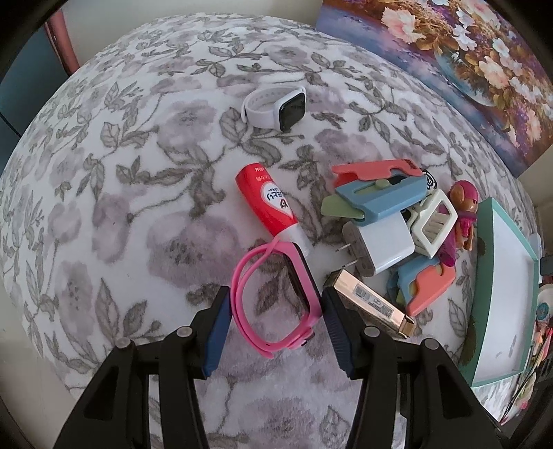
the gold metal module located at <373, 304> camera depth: 12.7 centimetres
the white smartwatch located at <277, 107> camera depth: 15.0 centimetres
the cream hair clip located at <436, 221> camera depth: 14.0 centimetres
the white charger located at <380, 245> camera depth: 13.1 centimetres
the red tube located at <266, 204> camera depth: 13.5 centimetres
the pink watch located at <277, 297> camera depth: 14.1 centimetres
